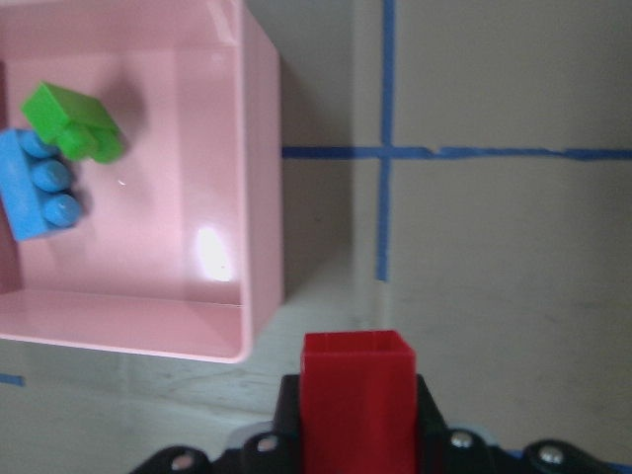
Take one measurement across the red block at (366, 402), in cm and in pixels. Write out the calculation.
Actual size: about 3.3 cm
Edge pixels: (300, 402), (416, 402)
Size in the image = 416 - 300 = 116 px
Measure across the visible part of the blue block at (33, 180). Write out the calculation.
Actual size: about 9.3 cm
Edge pixels: (18, 129), (50, 233)
Size in the image = sqrt((50 - 18)^2 + (233 - 129)^2) = 109 px
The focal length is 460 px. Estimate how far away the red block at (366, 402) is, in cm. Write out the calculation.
Depth = focal length * actual size / size in the image = 460 * 3.3 / 116 = 13.1 cm
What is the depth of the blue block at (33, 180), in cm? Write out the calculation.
Depth = focal length * actual size / size in the image = 460 * 9.3 / 109 = 39.2 cm
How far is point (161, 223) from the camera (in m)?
0.41
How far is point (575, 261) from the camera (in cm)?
34.2
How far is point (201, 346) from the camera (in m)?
0.32
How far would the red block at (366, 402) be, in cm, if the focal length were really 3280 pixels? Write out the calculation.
Depth = focal length * actual size / size in the image = 3280 * 3.3 / 116 = 93.3 cm
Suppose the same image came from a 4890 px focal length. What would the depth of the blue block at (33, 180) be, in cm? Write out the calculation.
Depth = focal length * actual size / size in the image = 4890 * 9.3 / 109 = 417.2 cm
